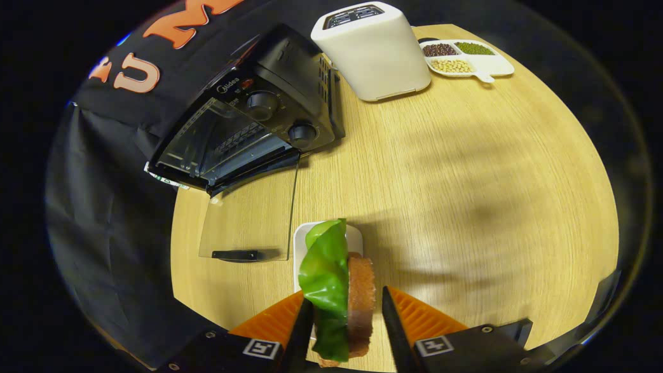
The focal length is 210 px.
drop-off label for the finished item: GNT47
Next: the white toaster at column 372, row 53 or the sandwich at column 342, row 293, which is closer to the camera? The sandwich.
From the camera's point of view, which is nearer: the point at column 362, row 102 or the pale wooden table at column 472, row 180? The pale wooden table at column 472, row 180.
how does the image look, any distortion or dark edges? it has a strong fisheye curve, and the corners fade to black.
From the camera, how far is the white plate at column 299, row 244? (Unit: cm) 22.3 cm.
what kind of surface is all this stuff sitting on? it's all on a light wood-grain tabletop with dark cloth hanging around it.
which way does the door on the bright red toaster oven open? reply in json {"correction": "the toaster oven is black, not bright red", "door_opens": "downward"}
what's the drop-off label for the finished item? the drop-off label is GNT47.
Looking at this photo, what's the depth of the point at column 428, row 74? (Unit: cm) 24.4 cm.
